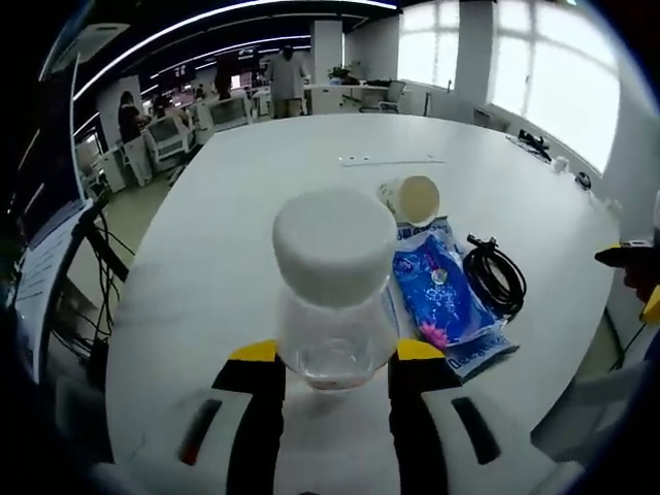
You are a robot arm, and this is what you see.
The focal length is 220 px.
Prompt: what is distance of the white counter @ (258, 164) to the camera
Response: ~49.0 cm

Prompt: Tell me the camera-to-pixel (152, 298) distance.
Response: ~22.1 cm

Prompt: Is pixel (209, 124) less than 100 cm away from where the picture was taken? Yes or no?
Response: No

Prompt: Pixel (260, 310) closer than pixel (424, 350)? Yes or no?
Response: No

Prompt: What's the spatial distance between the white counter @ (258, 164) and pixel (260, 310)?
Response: ~39.6 cm

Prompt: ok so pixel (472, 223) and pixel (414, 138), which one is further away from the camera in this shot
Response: Pixel (414, 138)

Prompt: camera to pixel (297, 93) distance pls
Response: ~220.1 cm

